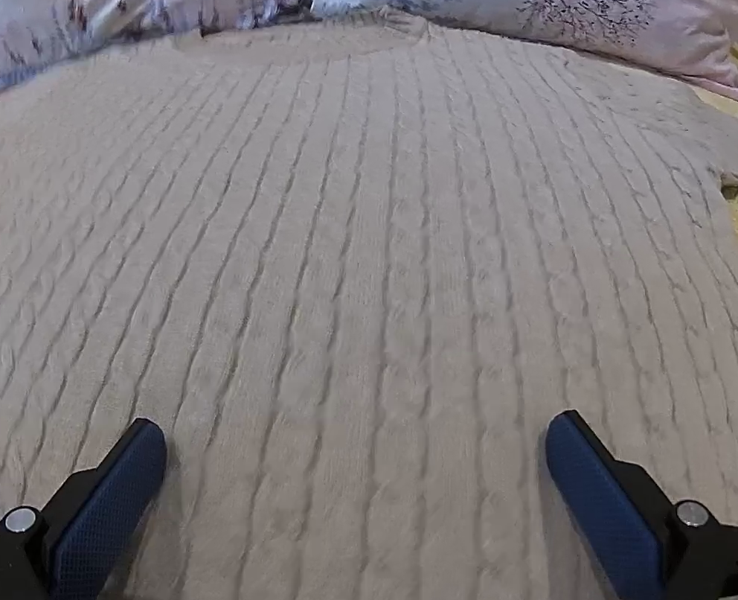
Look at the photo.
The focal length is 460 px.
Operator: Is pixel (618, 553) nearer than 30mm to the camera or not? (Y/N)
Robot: N
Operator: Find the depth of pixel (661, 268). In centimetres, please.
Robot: approximately 14.8cm
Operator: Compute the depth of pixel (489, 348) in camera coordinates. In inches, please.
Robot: approximately 5.0in
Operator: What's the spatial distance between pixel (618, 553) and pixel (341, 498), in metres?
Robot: approximately 0.063m
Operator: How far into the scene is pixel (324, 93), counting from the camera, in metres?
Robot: approximately 0.240m
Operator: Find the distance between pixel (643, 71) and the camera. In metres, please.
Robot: approximately 0.303m
